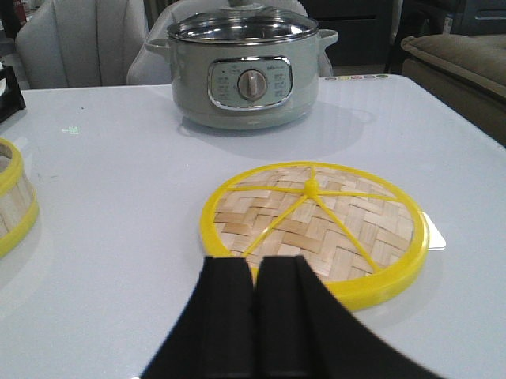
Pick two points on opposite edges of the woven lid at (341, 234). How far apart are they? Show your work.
Real span ≈ 21.4 cm
Opposite edges: (217, 189), (421, 263)
Span in pixels = sqrt((421 - 217)^2 + (263 - 189)^2) = 217 px
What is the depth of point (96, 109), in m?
0.728
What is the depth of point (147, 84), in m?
0.908
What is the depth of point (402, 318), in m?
0.301
